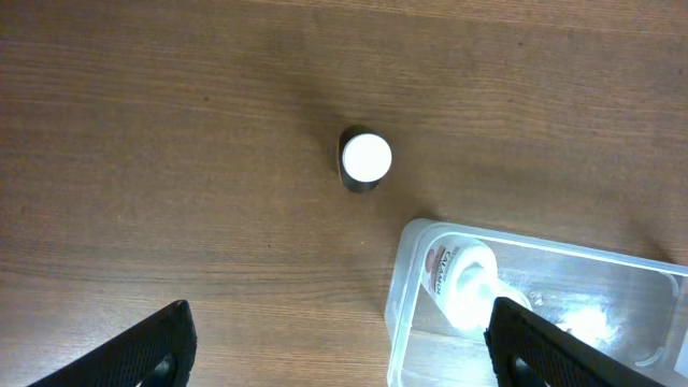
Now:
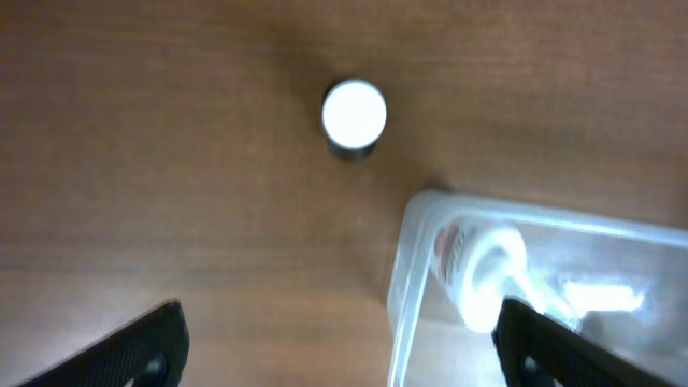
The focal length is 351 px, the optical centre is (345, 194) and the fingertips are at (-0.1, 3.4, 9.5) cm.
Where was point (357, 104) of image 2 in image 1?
[371, 150]
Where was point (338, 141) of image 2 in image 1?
[356, 177]
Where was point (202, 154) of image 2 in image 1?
[231, 182]
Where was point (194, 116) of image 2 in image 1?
[226, 150]
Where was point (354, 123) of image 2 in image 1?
[367, 162]
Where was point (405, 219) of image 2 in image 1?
[402, 241]
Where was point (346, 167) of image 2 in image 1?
[354, 197]
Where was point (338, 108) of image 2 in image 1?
[356, 153]
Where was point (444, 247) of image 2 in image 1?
[433, 264]
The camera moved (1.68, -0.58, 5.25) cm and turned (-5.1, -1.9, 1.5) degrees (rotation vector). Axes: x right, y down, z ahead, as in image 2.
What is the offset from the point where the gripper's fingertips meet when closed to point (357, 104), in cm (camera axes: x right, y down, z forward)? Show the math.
In image 1: (371, 150)
Lens distortion: small
With the camera's turn undone = (371, 150) rotated by (5.1, 1.9, -1.5) degrees = (382, 117)
Shift in x = 382 - 357 = 25 px
Pixels from centre = 382 - 345 = 37 px
Depth = (focal length * move right - pixels from centre * move ahead) / shift = (351 * 1.68 - 37 * 5.25) / 25 = (589.68 - 194.25) / 25 = 395.43 / 25 = 15.8 cm
Right of the camera = (x - centre x) * depth / focal length = (357 - 345) * 15.8 / 351 = 0.5 cm
Down from the camera = (y - centre y) * depth / focal length = (104 - 194) * 15.8 / 351 = -4.1 cm
Offset = (right, down, depth) - fingertips = (0.5, -4.1, 15.8) - (-0.1, 3.4, 9.5) = (0.6, -7.5, 6.3) cm
Between the fingers? no
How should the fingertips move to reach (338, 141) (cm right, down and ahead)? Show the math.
In image 1: (356, 177)
Lens distortion: small
With the camera's turn undone = (356, 177) rotated by (5.1, 1.9, -1.5) degrees = (367, 145)
Shift in x = 367 - 338 = 29 px
Pixels from centre = 367 - 345 = 22 px
Depth = (focal length * move right - pixels from centre * move ahead) / shift = (351 * 1.68 - 22 * 5.25) / 29 = (589.68 - 115.5) / 29 = 474.18 / 29 = 16.4 cm
Right of the camera = (x - centre x) * depth / focal length = (338 - 345) * 16.4 / 351 = -0.3 cm
Down from the camera = (y - centre y) * depth / focal length = (141 - 194) * 16.4 / 351 = -2.5 cm
Offset = (right, down, depth) - fingertips = (-0.3, -2.5, 16.4) - (-0.1, 3.4, 9.5) = (-0.2, -5.9, 6.9) cm
Between the fingers? no
